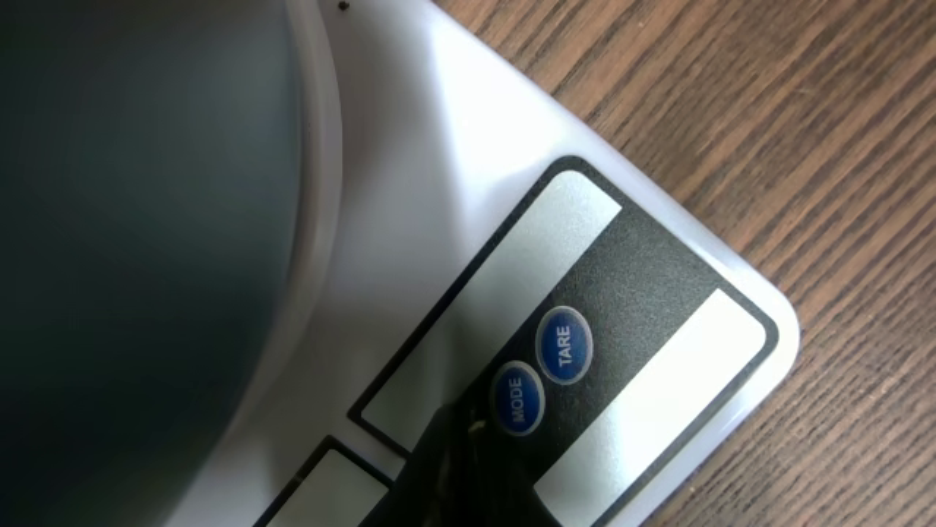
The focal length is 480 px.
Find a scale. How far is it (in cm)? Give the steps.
Position in the image: (515, 294)
Edges: (289, 262), (789, 370)
Size in the image = √((789 - 289)² + (370 - 262)²) = 512 px
Physical size ≈ 9.9 cm
Distance = focal length · physical size / size in the image = 480 · 9.9 / 512 = 9.3 cm
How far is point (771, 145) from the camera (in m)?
0.101
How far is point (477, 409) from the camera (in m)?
0.095
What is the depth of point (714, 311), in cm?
8.9
